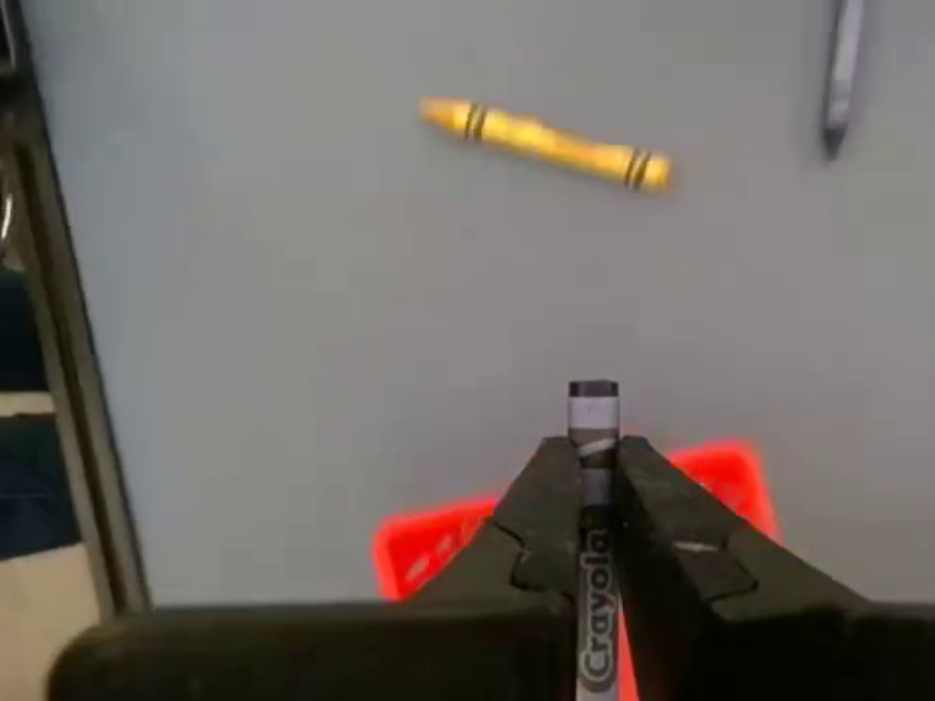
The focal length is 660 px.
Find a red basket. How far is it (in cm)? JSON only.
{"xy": [424, 536], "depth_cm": 19.0}
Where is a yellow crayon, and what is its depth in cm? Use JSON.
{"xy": [637, 168], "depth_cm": 23.1}
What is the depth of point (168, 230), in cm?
25.1
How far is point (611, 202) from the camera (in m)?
0.24
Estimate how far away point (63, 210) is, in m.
0.25
